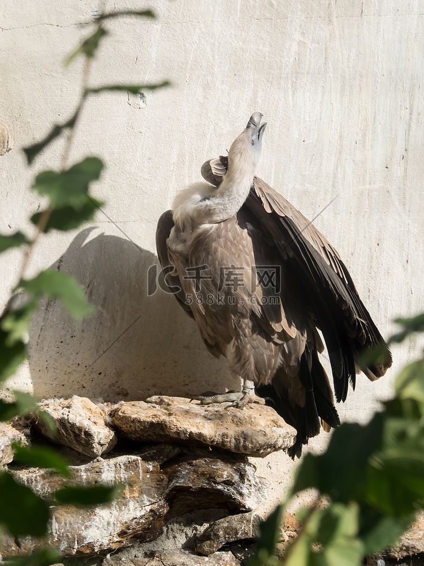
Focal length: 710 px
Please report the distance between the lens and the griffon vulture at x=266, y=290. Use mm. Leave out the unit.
1840

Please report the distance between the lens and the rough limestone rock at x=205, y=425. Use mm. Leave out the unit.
1749

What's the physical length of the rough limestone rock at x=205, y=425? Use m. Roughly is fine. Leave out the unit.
0.46

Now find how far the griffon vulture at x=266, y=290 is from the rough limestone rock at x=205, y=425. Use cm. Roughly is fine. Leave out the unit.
38

